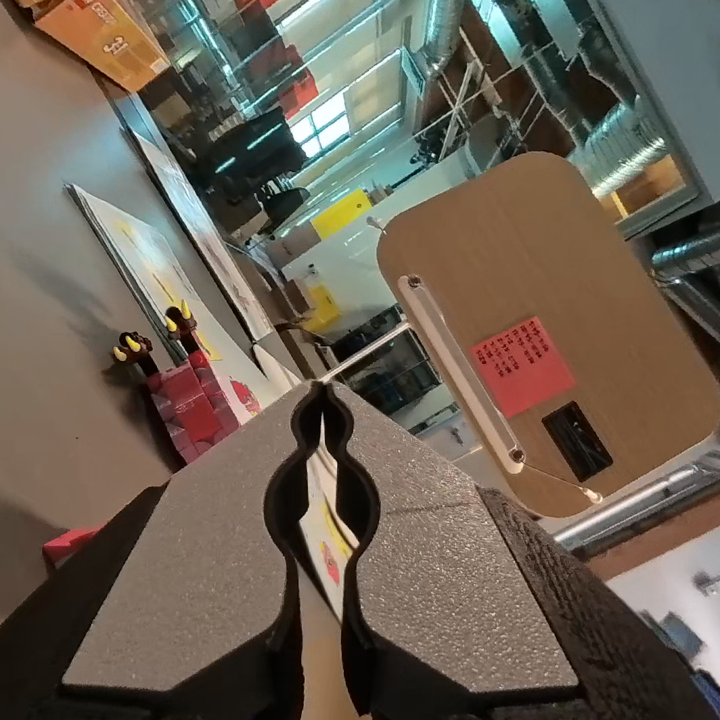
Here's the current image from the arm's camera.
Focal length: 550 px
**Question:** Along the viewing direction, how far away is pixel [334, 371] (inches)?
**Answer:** 23.3 inches

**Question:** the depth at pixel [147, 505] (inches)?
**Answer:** 3.4 inches

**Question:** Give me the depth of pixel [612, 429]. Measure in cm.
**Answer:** 53.8 centimetres

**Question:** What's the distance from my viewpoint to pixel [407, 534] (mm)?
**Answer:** 84 millimetres

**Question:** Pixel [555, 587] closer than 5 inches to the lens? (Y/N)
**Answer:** Y

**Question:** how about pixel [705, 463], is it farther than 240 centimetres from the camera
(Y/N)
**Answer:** Y

